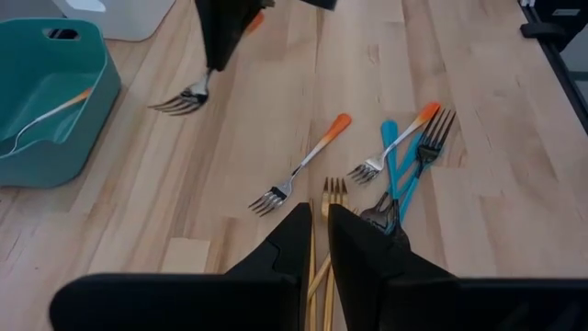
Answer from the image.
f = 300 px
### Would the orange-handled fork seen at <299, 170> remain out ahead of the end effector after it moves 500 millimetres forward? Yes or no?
No.

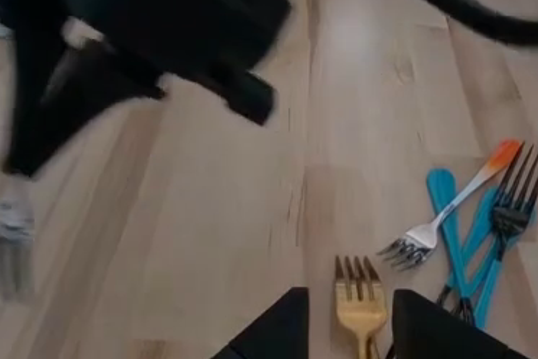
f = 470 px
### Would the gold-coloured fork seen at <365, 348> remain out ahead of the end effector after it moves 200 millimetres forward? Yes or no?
No.

